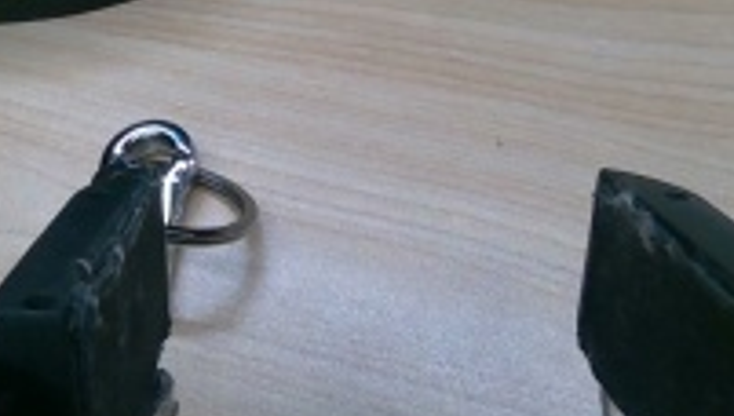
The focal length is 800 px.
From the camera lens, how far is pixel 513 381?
13.3 cm

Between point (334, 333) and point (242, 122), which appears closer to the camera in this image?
point (334, 333)

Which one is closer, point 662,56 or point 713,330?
point 713,330

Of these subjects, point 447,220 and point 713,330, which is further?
point 447,220

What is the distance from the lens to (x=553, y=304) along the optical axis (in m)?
0.141

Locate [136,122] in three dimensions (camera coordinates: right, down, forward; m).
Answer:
(-0.048, -0.018, 0.162)

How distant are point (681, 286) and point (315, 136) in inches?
3.64

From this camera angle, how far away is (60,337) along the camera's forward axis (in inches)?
2.63

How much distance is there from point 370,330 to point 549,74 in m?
0.071

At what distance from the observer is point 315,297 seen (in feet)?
0.462

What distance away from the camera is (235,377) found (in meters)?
0.132

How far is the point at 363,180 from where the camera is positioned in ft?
0.509

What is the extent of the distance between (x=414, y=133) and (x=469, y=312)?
4.1 cm

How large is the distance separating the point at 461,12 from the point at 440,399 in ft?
0.301

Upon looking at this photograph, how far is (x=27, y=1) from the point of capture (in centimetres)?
17.4

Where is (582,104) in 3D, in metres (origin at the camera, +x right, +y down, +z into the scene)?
(0.044, -0.022, 0.167)

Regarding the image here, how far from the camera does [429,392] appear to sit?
13.2 cm
